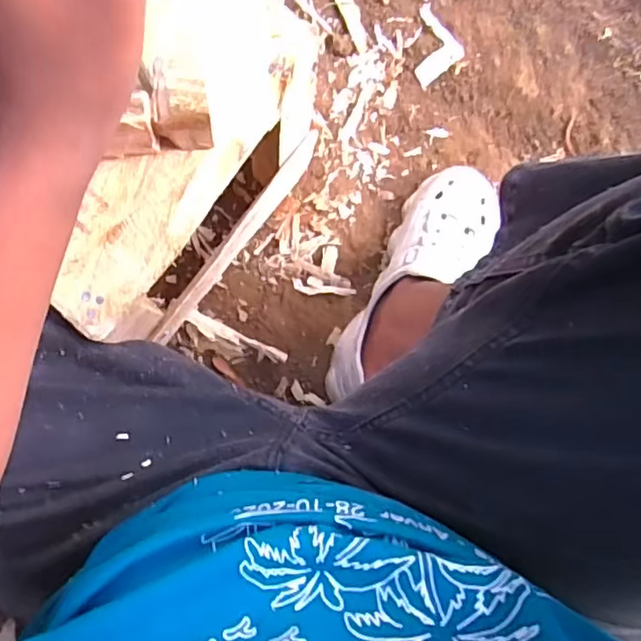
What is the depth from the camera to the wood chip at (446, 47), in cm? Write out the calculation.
Opposite edges: (425, 3), (425, 89)
Actual size across the view ≈ 10.3 cm
Size in pixels = 89 - 3 = 86 px
Focal length ≈ 600 px
Distance from the camera = focal length * actual size / size in pixels = 600 * 10.3 / 86 = 71.9 cm
